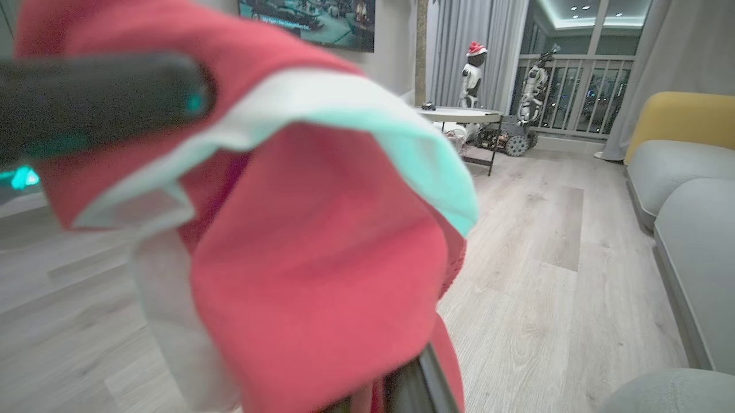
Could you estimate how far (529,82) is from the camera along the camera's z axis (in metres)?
2.724

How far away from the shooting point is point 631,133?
8.447ft

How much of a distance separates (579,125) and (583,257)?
261.2 cm

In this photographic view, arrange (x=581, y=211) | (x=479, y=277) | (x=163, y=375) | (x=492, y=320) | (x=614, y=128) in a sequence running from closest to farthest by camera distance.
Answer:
(x=163, y=375) → (x=492, y=320) → (x=479, y=277) → (x=581, y=211) → (x=614, y=128)

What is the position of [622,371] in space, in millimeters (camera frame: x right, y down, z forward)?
(649, 418, 706)

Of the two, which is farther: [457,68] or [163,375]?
[457,68]

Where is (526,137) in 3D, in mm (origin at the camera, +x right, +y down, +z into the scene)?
(1619, -707, 2895)

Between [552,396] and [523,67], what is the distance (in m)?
3.453

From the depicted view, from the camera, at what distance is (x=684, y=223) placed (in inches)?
39.06

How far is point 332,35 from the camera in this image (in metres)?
2.056

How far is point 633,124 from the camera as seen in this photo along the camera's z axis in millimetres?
2558

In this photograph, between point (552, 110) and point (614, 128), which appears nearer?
point (614, 128)

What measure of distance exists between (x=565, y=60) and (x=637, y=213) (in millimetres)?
2175

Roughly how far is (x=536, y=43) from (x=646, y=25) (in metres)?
0.942

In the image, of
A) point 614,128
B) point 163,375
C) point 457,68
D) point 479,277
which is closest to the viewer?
point 163,375

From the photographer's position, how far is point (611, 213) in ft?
5.248

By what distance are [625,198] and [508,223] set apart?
103.0 centimetres

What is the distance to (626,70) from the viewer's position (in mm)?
2704

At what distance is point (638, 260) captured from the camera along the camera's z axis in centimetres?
117.4

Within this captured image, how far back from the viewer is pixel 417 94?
9.230 ft

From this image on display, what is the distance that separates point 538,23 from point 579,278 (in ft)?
10.448

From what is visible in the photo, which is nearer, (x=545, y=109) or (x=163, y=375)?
(x=163, y=375)

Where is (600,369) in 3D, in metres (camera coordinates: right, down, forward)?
(0.594, 0.413, 0.713)
